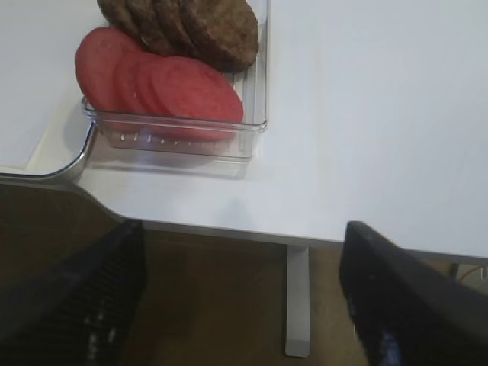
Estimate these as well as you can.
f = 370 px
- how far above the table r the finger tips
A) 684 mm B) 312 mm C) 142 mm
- C
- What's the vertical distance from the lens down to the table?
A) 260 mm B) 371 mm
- A
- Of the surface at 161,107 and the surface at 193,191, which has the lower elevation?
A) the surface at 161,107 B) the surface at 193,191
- B
